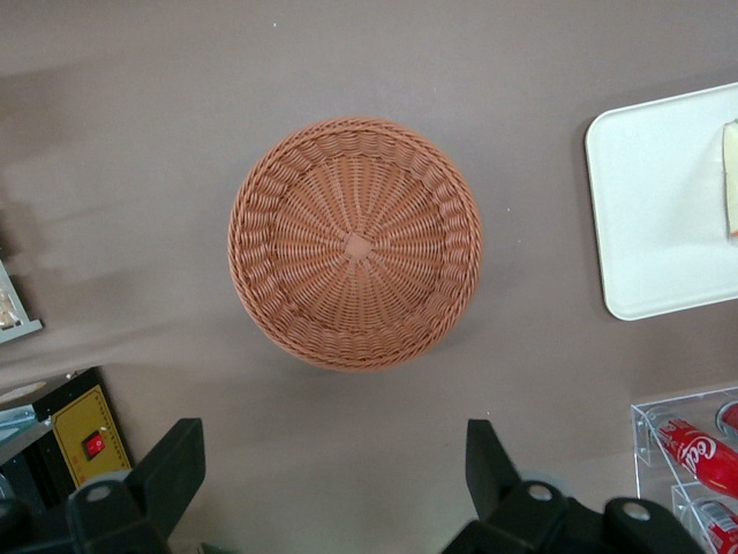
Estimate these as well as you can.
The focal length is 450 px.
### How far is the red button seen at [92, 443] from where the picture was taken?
I'd estimate 54.5 centimetres.

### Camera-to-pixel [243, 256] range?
Around 52.5 centimetres.

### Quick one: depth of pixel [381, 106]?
About 54.0 centimetres from the camera.

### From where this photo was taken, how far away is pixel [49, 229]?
I'd say 56.4 centimetres.

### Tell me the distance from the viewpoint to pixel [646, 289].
About 58.1 centimetres from the camera.

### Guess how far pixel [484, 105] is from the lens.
Depth: 54.0 centimetres.

